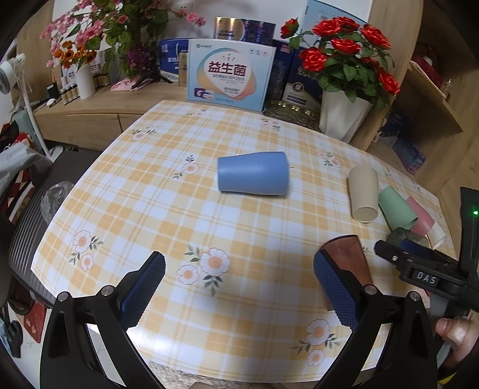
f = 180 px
Find the true width of the blue cup at 253,174. Measure in mm. Return JSON.
Answer: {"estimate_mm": 64}
The blue cup at 253,174 — how long is it, in mm? Return JSON.
Answer: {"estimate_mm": 106}
Calculate the distance from the rose vase at 341,117 to the blue cup at 253,174. Measure in mm. Return JSON.
Answer: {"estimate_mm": 406}
What's the range from the camera to the blue cup at 253,174, in mm? Return JSON.
Answer: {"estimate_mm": 266}
Could you estimate how far the rose vase at 341,117 is from the camera, in mm? Return JSON.
Answer: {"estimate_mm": 455}
